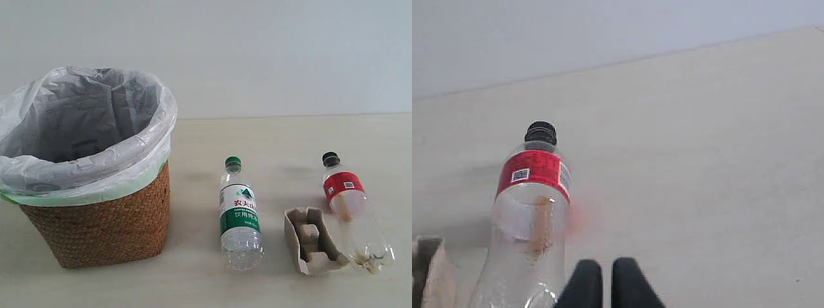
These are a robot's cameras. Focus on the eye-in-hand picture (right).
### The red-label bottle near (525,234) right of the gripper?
No.

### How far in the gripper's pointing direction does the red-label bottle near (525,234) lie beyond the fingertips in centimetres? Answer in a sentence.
Depth-wise, along the approach, the red-label bottle near (525,234) lies in front of the fingers by 22.3 cm.

